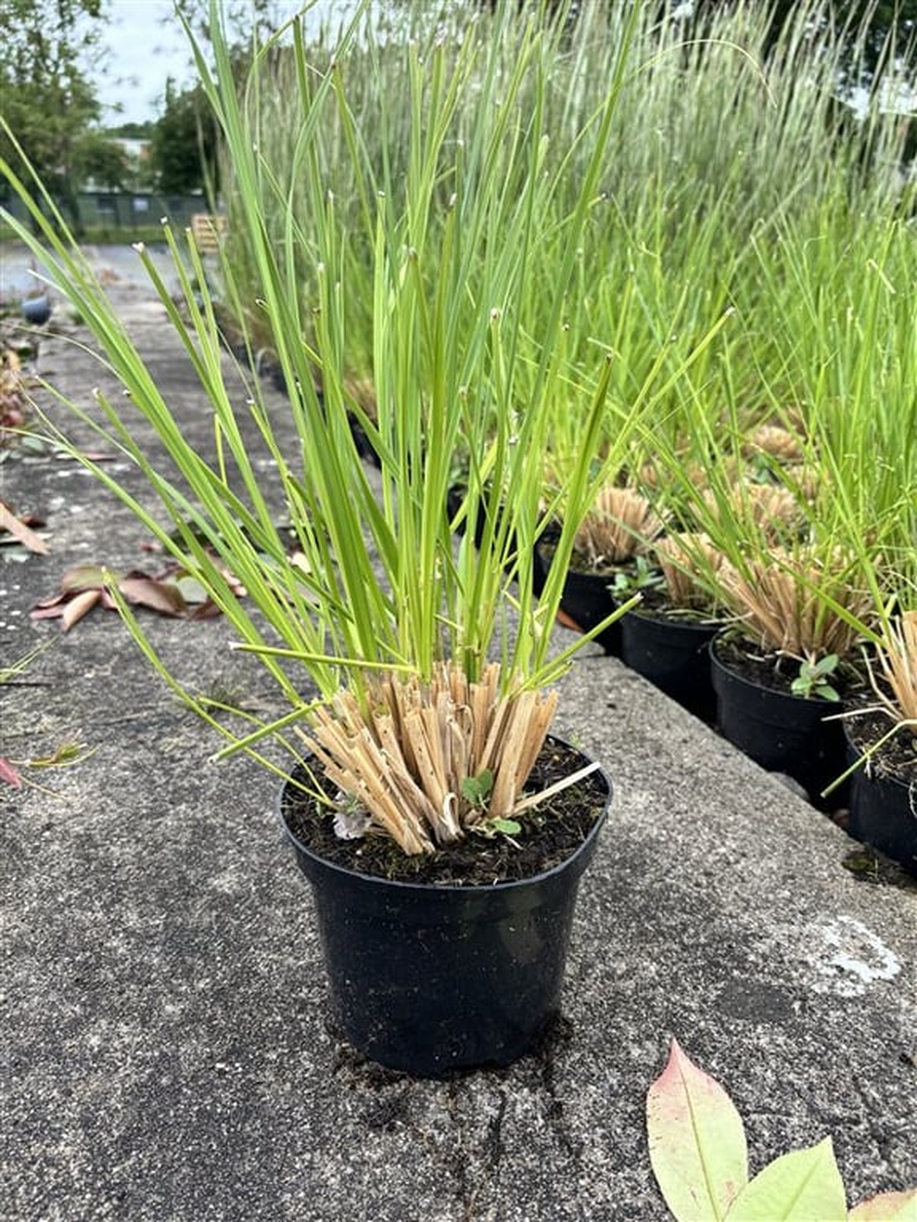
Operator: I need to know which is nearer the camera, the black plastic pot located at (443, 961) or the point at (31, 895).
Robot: black plastic pot located at (443, 961)
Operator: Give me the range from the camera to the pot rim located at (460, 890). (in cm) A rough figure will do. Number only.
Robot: 74
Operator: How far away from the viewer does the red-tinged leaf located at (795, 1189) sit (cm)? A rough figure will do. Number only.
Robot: 61
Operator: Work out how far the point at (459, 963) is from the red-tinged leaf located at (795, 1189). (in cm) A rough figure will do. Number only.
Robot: 23
